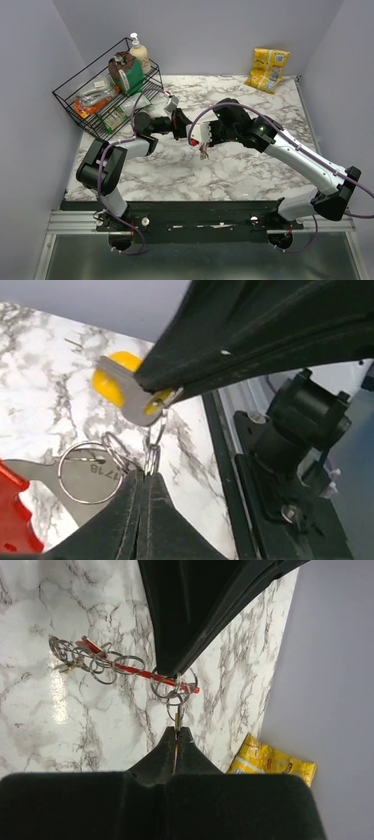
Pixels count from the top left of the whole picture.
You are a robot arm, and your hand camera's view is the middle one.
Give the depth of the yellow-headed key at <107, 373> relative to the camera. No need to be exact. 180 mm
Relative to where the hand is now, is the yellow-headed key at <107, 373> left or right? left
